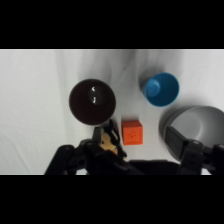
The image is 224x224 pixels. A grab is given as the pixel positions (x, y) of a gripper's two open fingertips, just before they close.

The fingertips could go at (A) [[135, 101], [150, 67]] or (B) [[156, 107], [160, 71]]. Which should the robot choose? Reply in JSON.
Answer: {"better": "B", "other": "slips"}

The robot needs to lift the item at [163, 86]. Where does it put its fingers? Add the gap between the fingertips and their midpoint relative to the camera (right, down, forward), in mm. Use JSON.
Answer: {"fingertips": [[154, 107], [161, 71]], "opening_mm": 90, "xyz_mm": [117, -56, 307]}

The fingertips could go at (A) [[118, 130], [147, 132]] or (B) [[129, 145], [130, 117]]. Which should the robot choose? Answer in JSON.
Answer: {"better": "B", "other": "blocked"}

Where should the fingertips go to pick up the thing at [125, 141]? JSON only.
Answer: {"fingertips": [[119, 120], [144, 127]]}

